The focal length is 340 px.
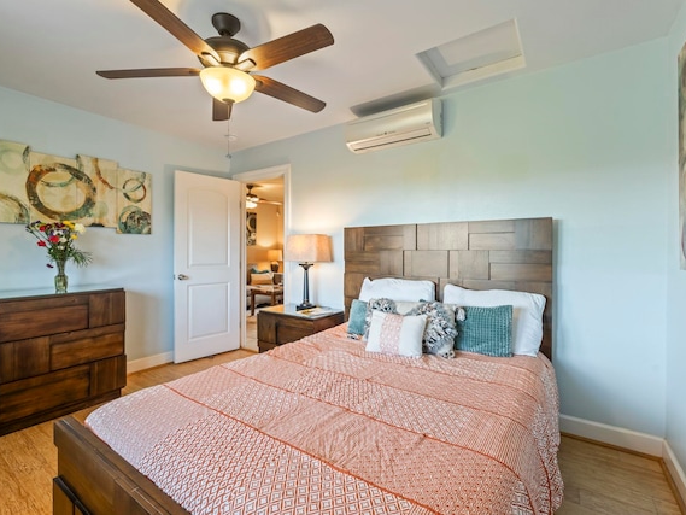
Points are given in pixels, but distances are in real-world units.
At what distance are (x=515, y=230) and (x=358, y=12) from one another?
169 centimetres

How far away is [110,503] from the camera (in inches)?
39.6

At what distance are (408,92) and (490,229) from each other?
124cm

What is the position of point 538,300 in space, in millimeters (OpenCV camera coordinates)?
(1262, 282, 2256)

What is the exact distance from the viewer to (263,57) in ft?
5.37

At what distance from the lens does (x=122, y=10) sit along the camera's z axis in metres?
1.73

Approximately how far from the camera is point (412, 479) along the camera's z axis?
91 cm

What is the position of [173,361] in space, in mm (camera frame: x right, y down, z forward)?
(-1883, 1148, 3740)

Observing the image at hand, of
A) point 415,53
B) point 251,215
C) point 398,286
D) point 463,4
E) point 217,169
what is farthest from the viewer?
point 251,215

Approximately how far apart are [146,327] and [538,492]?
363cm

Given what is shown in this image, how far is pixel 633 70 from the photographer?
214 centimetres

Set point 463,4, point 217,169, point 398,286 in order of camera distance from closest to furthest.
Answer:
1. point 463,4
2. point 398,286
3. point 217,169

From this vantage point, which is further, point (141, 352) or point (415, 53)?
point (141, 352)

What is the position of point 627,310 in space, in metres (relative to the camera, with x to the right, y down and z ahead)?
(1.76, 0.33, 2.18)

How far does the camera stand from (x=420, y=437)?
1.12 metres

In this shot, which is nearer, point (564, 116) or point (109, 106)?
point (564, 116)

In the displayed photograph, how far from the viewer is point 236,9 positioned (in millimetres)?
1745

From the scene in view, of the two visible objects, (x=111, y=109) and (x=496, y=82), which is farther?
(x=111, y=109)

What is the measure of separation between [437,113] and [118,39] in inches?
84.4

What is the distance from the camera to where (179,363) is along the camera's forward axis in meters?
3.66

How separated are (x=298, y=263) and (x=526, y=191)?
86.8 inches

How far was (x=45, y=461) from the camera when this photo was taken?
2.03m

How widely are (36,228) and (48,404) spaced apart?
4.51ft
